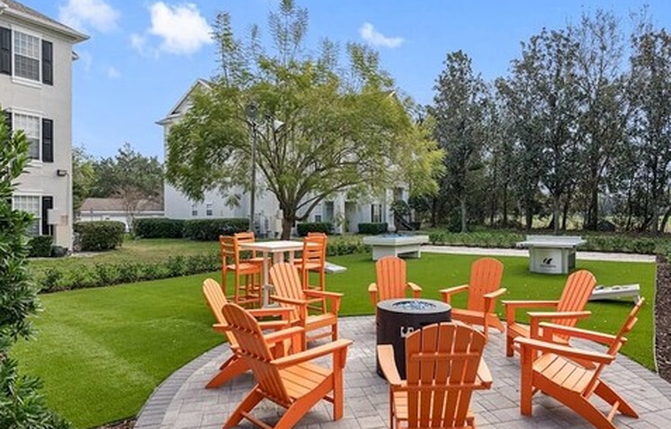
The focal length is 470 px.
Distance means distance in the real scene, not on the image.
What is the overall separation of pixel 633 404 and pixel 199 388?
393cm

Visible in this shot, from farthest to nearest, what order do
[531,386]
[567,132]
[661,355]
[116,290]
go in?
1. [567,132]
2. [116,290]
3. [661,355]
4. [531,386]

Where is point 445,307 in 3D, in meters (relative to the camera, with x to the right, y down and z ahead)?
(1.08, 0.91, 4.57)

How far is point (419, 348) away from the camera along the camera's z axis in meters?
2.89

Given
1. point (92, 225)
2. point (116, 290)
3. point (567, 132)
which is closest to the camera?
point (116, 290)

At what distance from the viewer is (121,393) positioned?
4.60 meters

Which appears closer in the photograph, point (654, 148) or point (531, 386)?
point (531, 386)

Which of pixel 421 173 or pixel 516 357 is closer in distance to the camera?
pixel 516 357

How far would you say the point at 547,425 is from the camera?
141 inches

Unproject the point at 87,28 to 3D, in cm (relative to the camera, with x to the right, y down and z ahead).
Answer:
(-916, -693, 1830)

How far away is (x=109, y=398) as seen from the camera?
14.7ft

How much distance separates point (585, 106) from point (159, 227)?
83.8 feet

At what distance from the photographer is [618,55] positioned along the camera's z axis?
79.7ft

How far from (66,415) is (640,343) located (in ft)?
20.0

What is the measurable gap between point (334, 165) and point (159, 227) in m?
17.2

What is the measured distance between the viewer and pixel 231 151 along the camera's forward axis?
1614 cm

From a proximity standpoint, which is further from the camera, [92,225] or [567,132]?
[567,132]

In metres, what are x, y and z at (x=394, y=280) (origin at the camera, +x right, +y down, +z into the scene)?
(0.79, 0.87, 6.20)

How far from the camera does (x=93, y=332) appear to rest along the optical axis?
669 cm

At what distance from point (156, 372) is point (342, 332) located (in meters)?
2.37

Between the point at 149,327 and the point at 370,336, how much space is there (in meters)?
3.13

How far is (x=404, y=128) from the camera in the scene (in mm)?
15040

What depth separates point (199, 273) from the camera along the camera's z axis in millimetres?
12176
